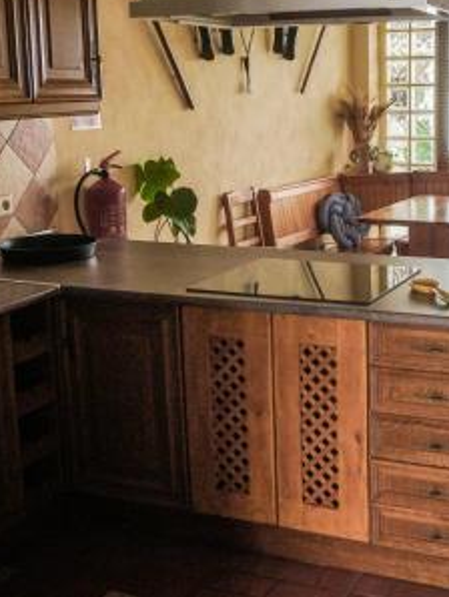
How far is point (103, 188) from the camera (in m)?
4.031
